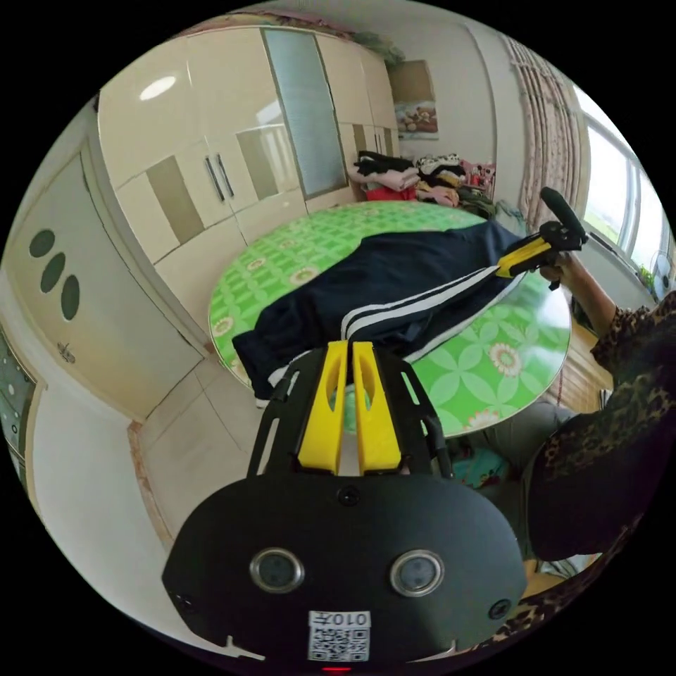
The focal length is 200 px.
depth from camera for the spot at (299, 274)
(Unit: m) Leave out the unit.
0.568
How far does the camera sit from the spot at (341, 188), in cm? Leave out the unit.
137.5
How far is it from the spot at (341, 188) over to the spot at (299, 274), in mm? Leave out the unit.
1392
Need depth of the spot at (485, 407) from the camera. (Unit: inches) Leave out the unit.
10.2
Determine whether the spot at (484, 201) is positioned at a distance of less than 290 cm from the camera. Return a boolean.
True
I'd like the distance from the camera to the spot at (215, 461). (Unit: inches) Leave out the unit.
44.0
